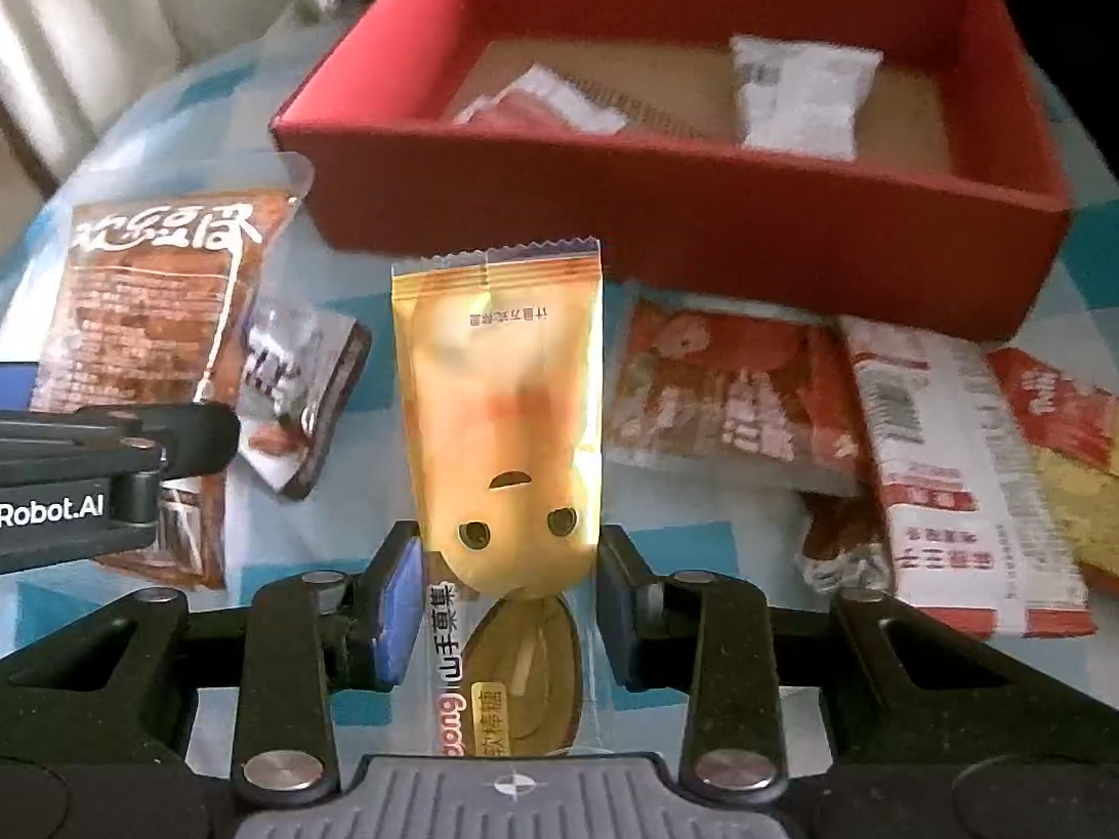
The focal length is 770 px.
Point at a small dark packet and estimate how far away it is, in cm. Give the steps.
Position in the image: (301, 392)
Edge pixels: (262, 480), (319, 308)
Span in pixels = sqrt((319 - 262)^2 + (480 - 308)^2) = 181 px
True span: about 6.5 cm
Distance = focal length * true span / span in pixels = 770 * 6.5 / 181 = 27.7 cm
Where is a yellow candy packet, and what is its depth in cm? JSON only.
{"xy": [506, 413], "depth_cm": 13.4}
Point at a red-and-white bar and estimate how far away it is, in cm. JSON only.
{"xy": [962, 485], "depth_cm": 17.7}
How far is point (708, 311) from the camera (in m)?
0.258
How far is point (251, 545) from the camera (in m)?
0.248
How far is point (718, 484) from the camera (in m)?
0.233
